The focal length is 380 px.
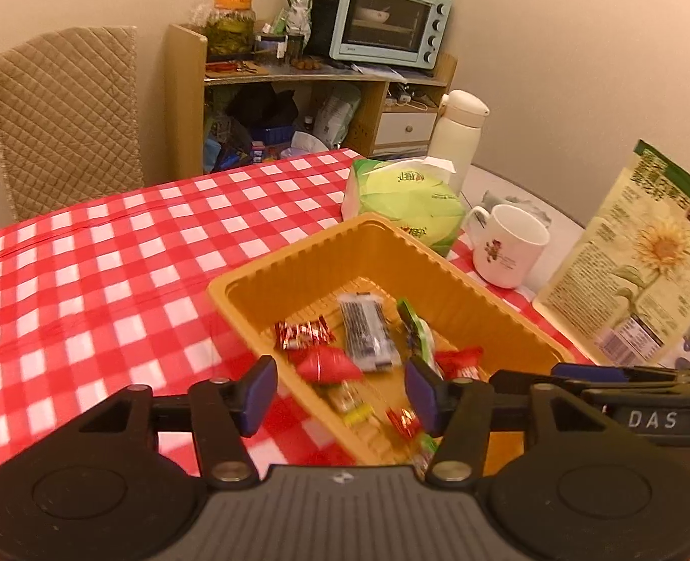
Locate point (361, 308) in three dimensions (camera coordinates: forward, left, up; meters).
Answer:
(0.368, -0.016, -0.027)

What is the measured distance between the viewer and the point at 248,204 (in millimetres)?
497

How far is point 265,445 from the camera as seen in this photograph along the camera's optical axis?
270 millimetres

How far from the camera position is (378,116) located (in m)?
1.147

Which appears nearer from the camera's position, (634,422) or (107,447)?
(107,447)

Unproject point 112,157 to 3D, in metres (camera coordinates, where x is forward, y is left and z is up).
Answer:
(0.878, 0.661, 0.346)

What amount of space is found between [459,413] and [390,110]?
1249 millimetres

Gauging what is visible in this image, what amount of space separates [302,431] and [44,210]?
40.38 inches

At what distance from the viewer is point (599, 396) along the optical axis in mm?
128

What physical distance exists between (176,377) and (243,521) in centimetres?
28.4

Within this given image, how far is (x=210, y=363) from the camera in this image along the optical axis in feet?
1.029

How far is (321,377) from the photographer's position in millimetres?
282

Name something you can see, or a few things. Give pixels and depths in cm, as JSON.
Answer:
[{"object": "checked tablecloth", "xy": [75, 281], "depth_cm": 33.7}, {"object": "orange tray", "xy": [301, 260], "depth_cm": 35.3}]

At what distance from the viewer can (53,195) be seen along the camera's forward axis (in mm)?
808

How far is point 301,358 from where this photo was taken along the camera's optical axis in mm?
291

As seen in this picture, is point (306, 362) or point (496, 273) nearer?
point (306, 362)

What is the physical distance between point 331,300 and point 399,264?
0.083 m

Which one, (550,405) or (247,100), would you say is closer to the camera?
(550,405)
